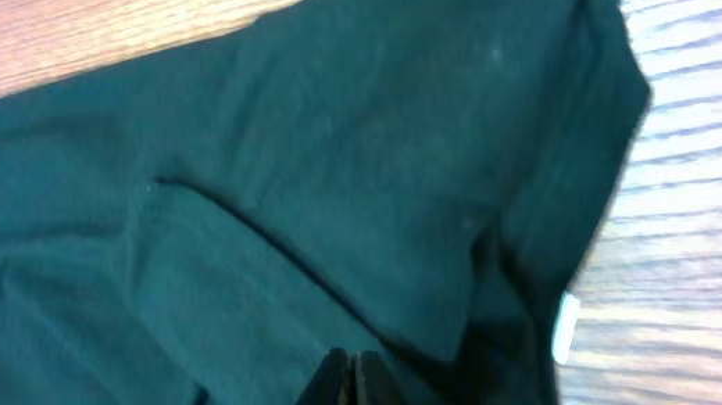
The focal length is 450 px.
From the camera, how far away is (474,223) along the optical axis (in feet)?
0.527

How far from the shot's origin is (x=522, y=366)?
16.4 centimetres

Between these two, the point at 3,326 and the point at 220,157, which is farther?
the point at 3,326

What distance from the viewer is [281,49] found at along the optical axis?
180 mm

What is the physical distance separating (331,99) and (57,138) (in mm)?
172

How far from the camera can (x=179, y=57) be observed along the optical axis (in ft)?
0.725

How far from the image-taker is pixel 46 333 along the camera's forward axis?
25.3 cm

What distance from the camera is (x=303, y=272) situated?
0.568ft

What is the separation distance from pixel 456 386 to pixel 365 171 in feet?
0.271

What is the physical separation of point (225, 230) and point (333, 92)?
7.1cm

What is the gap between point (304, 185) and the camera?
0.173 metres

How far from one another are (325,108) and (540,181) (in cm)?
8.4

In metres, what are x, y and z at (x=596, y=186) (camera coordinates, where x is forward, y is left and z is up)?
(0.167, -0.086, 0.006)

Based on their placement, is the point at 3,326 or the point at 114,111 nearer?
the point at 114,111

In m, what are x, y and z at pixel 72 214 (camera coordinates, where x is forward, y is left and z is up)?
(0.242, 0.158, -0.006)

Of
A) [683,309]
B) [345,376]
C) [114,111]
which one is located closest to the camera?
[345,376]

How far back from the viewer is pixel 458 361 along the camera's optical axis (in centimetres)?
16.0

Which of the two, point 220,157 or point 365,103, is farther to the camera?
point 220,157

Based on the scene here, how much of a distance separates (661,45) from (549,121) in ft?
0.160

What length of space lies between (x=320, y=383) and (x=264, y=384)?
0.106 m

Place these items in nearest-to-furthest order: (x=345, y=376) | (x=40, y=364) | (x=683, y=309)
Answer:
(x=345, y=376) < (x=683, y=309) < (x=40, y=364)

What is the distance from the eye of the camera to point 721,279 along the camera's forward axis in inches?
6.27

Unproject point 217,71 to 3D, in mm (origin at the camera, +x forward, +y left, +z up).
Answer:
(200, 64, 59)
